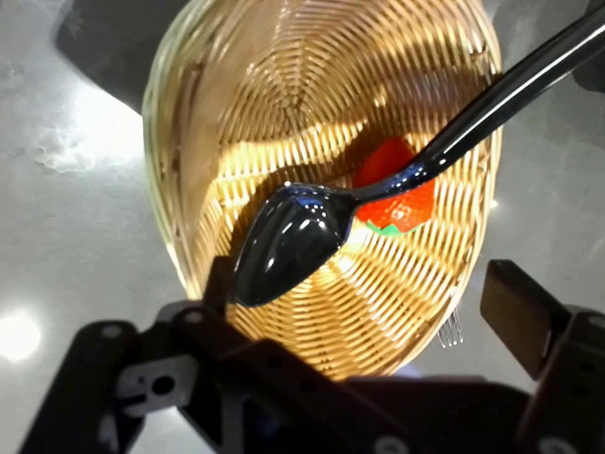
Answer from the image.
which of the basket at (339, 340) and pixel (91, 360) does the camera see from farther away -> The basket at (339, 340).
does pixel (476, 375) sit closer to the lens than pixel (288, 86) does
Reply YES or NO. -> NO.
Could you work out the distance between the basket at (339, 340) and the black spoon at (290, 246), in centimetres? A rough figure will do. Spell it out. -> Nine centimetres.
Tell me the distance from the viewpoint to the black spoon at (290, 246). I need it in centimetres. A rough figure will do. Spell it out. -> Twenty-five centimetres.
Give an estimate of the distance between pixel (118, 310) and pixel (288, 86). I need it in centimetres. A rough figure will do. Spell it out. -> Twenty centimetres.
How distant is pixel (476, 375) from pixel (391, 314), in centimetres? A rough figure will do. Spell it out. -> Twenty-four centimetres.
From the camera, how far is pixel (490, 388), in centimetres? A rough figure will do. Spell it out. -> Ten centimetres.
